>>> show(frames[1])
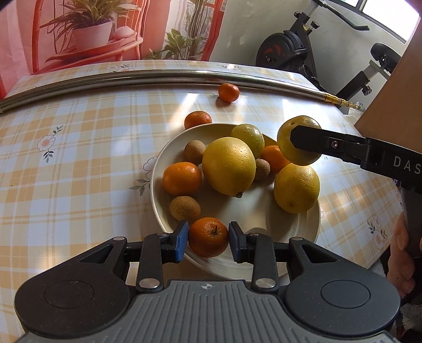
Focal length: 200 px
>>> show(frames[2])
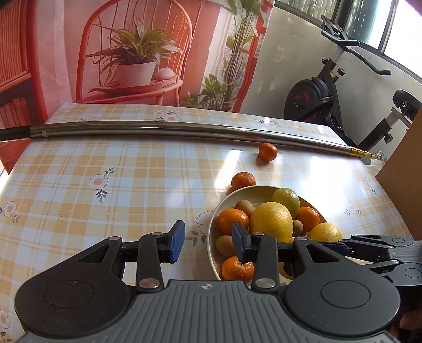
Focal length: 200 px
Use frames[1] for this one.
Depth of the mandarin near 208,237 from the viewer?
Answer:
about 5.1in
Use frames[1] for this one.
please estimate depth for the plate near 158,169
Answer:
about 7.7in
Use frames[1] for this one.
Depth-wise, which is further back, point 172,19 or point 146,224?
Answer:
point 172,19
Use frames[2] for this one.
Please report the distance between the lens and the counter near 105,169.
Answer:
about 11.2in
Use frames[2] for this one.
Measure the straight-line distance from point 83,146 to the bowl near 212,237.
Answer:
about 11.1in
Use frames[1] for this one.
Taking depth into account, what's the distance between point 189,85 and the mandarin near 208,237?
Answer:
about 12.2in
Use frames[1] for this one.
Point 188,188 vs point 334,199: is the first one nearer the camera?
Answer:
yes
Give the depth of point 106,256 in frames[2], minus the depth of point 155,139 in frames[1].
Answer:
-6.9in
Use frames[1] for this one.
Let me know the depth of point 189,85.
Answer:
about 13.7in
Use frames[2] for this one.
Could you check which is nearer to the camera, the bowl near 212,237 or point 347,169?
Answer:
the bowl near 212,237
